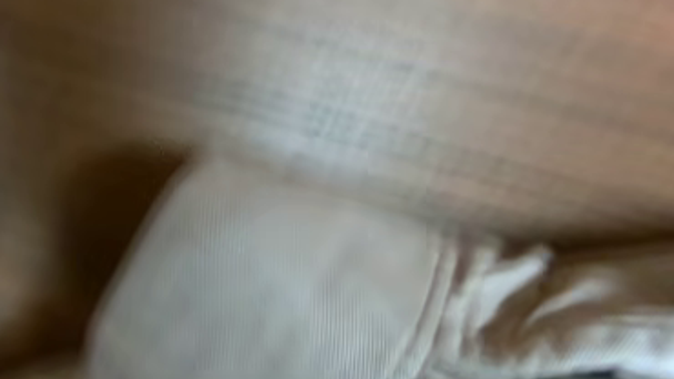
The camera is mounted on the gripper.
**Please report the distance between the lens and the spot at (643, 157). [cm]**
The depth is 14.3 centimetres.

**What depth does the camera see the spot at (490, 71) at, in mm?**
I'd estimate 129 millimetres.

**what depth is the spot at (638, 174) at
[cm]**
Around 14.3 centimetres.

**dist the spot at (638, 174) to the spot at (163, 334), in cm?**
approx 11.4 centimetres

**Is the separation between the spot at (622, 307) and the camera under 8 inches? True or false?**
true

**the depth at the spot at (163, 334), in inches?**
Somewhere near 4.3 inches.

